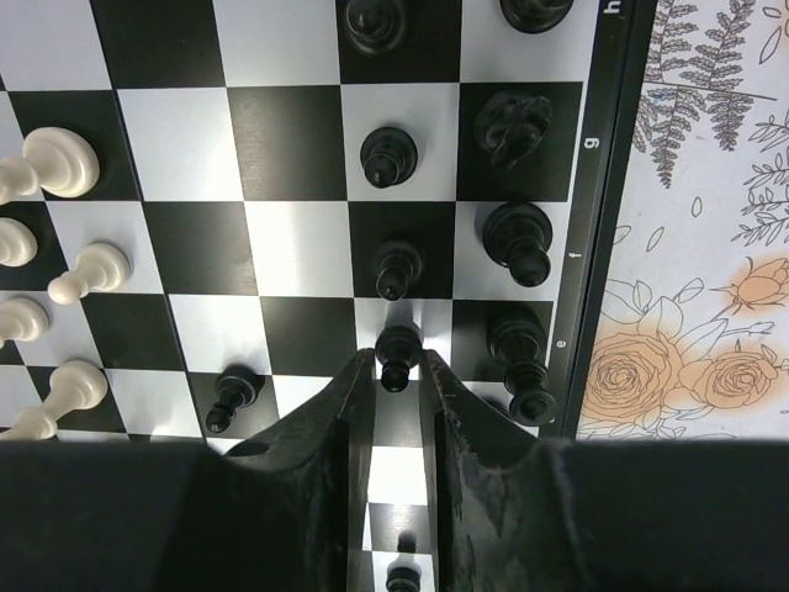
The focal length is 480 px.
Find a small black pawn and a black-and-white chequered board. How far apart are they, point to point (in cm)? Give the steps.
Small black pawn: at (398, 345), depth ≈ 15.2 cm
Black-and-white chequered board: at (226, 114), depth ≈ 13.4 cm
Difference across the image ≈ 8.2 cm
Depth difference = 15.2 - 13.4 = 1.8 cm
Total distance = √(difference across the image² + depth difference²) = √(8.2² + 1.8²) = 8.4 cm
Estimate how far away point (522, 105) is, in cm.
10.9
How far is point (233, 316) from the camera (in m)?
0.16
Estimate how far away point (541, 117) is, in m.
0.10
